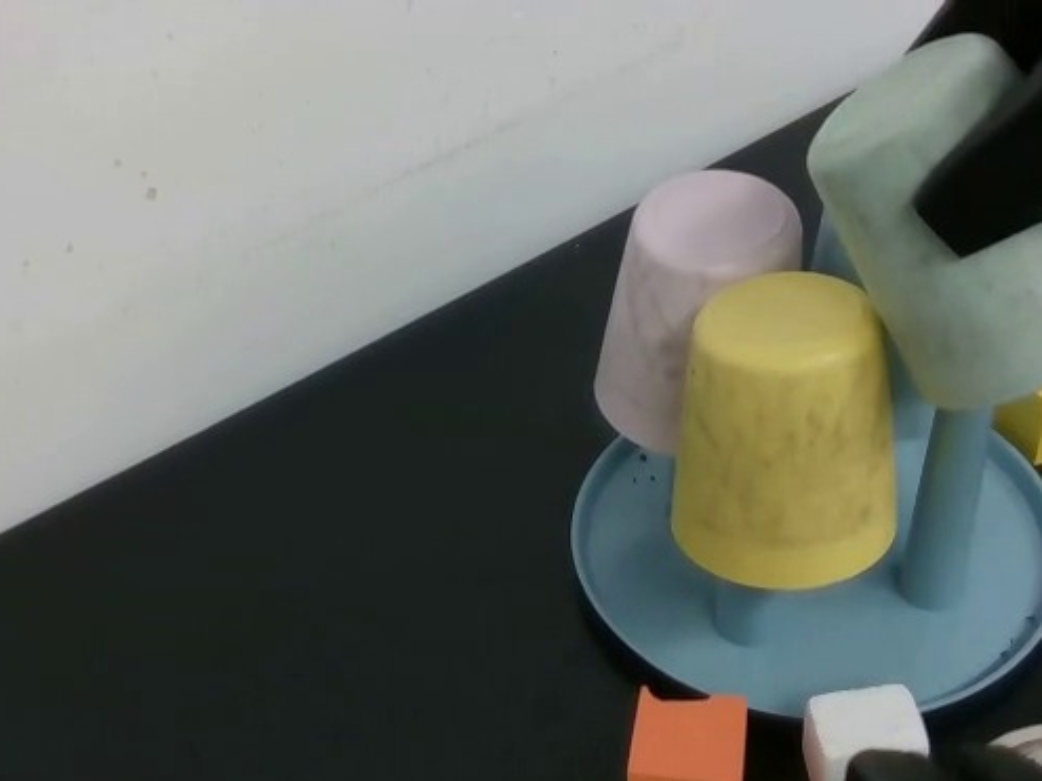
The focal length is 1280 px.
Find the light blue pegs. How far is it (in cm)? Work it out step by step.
Location: (950, 508)
Endpoints: (917, 501), (974, 512)
Span in the image = sqrt((974 - 917)**2 + (512 - 501)**2) = 58 px
True span ~ 2.1 cm
Depth = focal length * true span / span in the image = 1280 * 2.1 / 58 = 46.3 cm
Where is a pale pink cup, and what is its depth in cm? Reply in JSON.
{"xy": [697, 306], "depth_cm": 44.1}
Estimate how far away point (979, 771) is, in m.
0.11
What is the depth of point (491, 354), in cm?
66.2
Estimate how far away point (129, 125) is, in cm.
52.4
